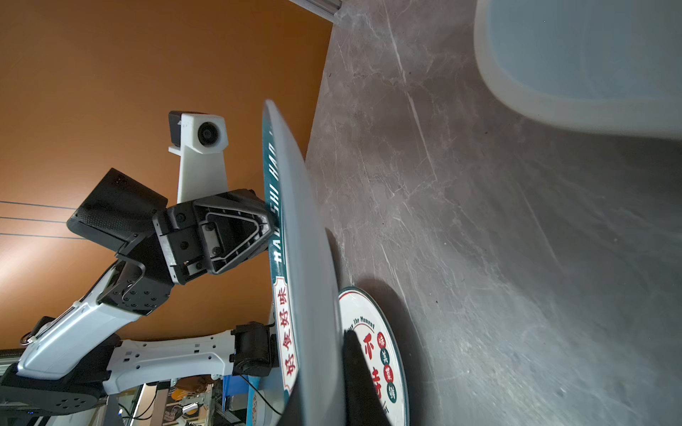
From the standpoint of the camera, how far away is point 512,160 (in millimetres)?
194

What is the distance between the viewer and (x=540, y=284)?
0.167 metres

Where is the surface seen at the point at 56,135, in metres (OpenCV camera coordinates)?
(-0.626, -0.150, 0.541)

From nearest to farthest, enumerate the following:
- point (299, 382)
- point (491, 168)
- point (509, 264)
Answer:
point (299, 382) < point (509, 264) < point (491, 168)

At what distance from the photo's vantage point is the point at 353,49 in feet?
1.642

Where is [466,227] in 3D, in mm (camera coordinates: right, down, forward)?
(124, 19, 223)

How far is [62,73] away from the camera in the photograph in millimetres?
517

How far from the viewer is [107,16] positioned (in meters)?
0.516

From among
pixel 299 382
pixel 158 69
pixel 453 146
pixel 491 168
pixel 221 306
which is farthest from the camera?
pixel 221 306

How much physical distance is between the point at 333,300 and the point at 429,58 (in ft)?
1.037

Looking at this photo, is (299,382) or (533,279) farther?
(533,279)

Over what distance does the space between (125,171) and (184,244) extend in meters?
0.557

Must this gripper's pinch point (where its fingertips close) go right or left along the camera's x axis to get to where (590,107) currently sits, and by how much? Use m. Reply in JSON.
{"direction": "right", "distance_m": 0.094}

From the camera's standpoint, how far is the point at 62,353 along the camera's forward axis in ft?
1.023

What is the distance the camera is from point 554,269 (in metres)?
0.161

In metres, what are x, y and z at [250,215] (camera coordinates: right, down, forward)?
(-0.067, 0.007, 0.195)

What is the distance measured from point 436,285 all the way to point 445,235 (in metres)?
0.049

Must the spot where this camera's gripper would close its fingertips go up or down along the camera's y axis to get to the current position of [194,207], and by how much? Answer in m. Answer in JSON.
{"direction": "up", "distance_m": 0.049}

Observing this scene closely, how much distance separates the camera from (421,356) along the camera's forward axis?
0.249 meters

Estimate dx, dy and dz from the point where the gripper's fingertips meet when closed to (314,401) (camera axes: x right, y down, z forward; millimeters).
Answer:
(-4, -4, -33)

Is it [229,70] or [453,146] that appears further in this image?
[229,70]

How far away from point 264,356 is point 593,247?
51.7 centimetres

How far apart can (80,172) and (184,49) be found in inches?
14.68

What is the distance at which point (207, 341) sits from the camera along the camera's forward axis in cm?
46.7

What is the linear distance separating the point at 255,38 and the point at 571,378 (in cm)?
77.1

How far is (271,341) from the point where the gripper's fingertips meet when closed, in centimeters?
51.2

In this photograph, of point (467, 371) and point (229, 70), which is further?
point (229, 70)
